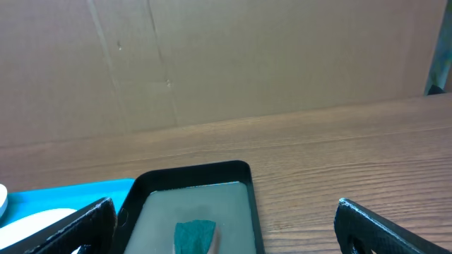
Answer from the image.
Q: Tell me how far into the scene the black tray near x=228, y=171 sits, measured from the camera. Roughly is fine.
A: 15 inches
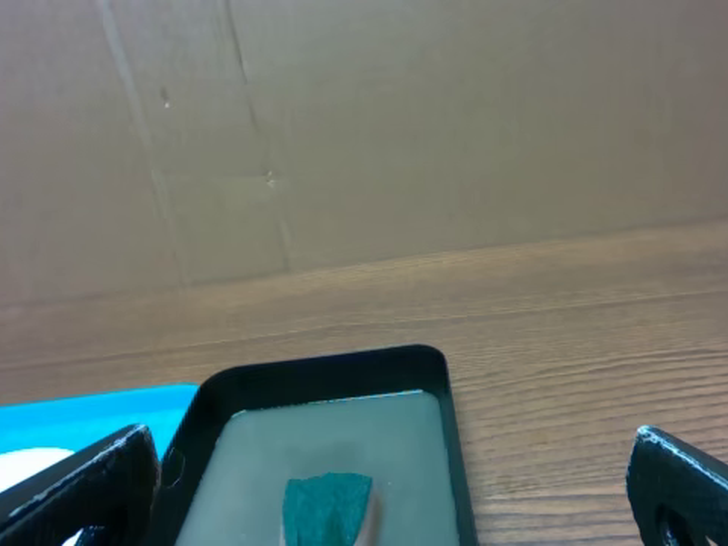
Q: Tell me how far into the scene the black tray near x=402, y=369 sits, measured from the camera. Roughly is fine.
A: 15 inches
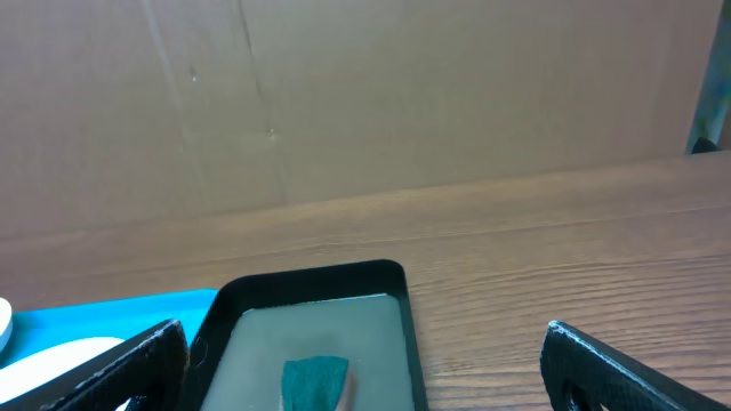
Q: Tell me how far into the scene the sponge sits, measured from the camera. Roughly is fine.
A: 11 inches
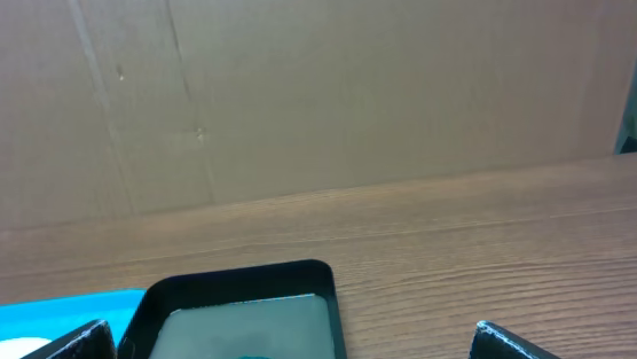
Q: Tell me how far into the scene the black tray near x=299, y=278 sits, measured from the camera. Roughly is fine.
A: 15 inches
